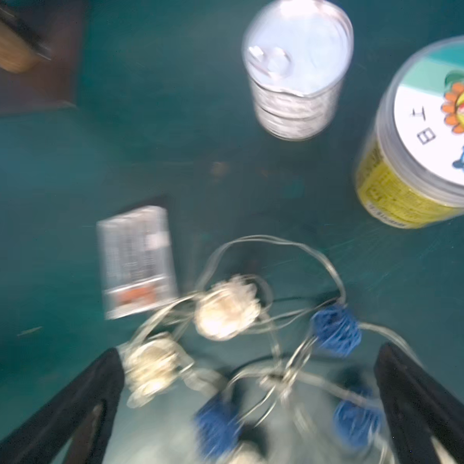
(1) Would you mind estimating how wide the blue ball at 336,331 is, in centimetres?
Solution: ~3.1 cm
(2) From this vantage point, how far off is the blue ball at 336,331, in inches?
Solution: ~7.5 in
